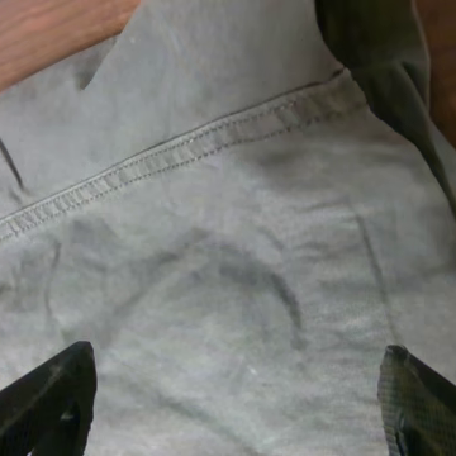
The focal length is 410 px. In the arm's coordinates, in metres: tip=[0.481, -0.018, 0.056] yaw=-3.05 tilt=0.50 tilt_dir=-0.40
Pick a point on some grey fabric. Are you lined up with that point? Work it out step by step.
Grey fabric: pixel (175, 209)
Spot straight below the gripper: (315, 290)
Offset right in the picture: about -0.062 m
Offset up in the picture: about 0.025 m
Picture right, in the arm's axes = (cos(yaw), sin(yaw)) = (cos(-3.05), sin(-3.05)) = (-0.996, -0.091)
Picture up, in the arm's axes = (-sin(yaw), cos(yaw)) = (0.091, -0.996)
Move = offset right * picture right + offset up * picture up = -0.062 * (-0.996, -0.091) + 0.025 * (0.091, -0.996) = (0.064, -0.019) m
Goal = tip + move = (0.481, -0.018) + (0.064, -0.019) = (0.545, -0.037) m
Length of the move = sqrt(0.064^2 + (-0.019)^2) = 0.067 m
Lined up (within 0.02 m)? 0.067 >= 0.02, so no
